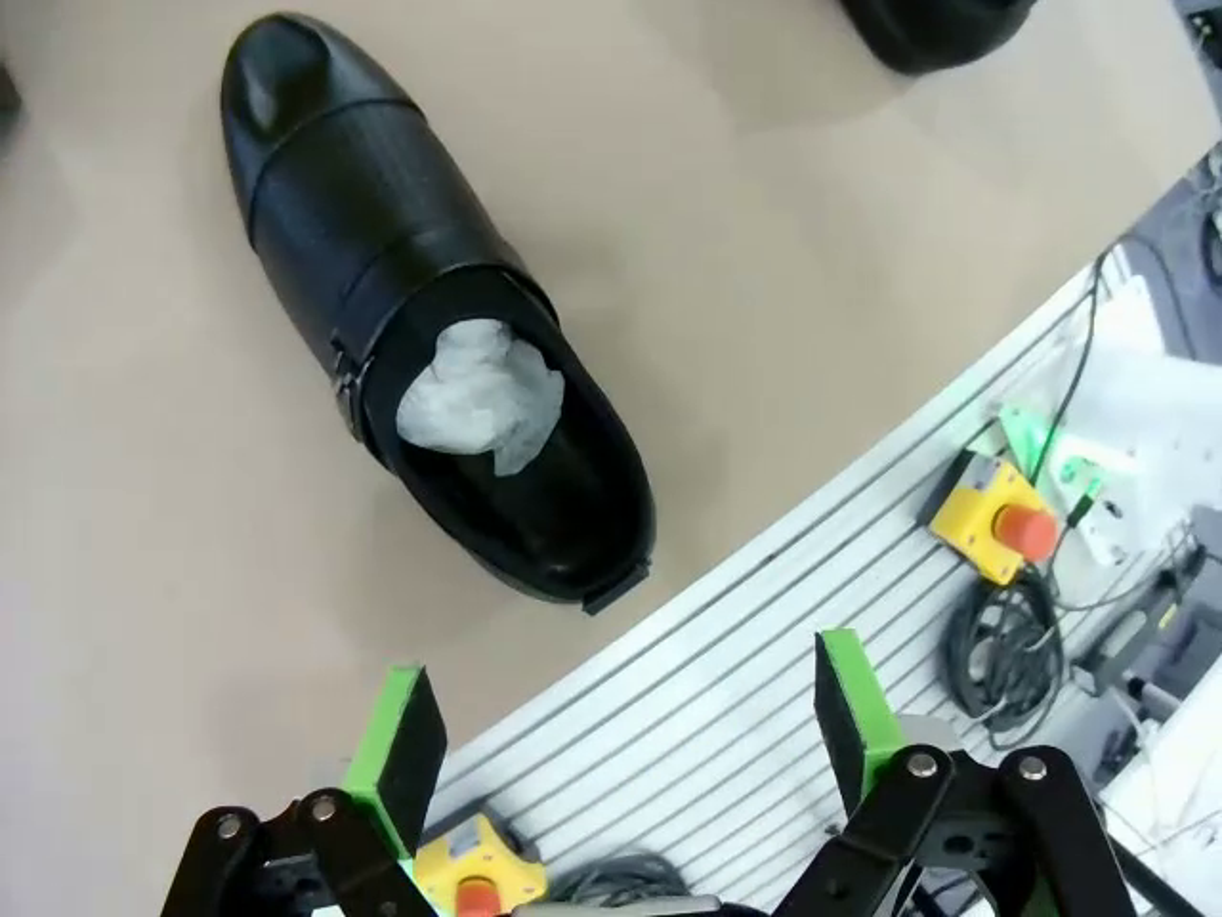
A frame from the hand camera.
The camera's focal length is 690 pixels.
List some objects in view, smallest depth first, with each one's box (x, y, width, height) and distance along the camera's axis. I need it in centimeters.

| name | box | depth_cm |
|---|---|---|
| black leather shoe | [221, 13, 434, 600] | 20.9 |
| crumpled white paper | [395, 319, 168, 159] | 22.7 |
| coiled black cable | [546, 852, 145, 55] | 52.7 |
| coiled black cable | [941, 569, 124, 182] | 54.2 |

